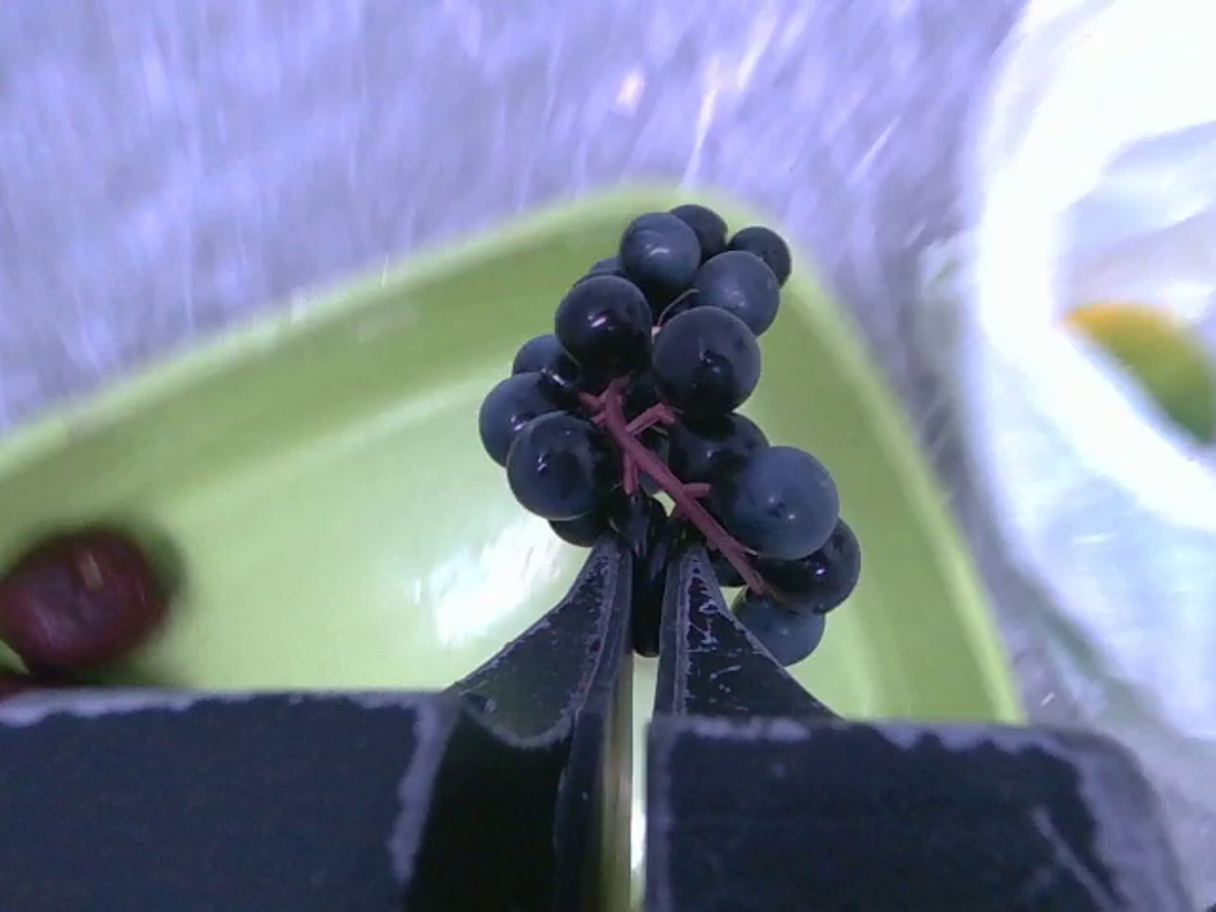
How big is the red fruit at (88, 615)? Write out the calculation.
Real span ~ 4.6 cm
Edges: (34, 548), (121, 656)
Apparent span = sqrt((121 - 34)**2 + (656 - 548)**2) = 139 px
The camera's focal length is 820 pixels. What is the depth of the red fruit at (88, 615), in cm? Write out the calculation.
Depth = focal length * real span / apparent span = 820 * 4.6 / 139 = 27.1 cm
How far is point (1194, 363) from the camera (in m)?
0.283
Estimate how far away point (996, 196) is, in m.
0.184
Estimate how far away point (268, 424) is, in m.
0.303
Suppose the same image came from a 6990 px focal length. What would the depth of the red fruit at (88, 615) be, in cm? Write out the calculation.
Depth = focal length * real span / apparent span = 6990 * 4.6 / 139 = 231.3 cm
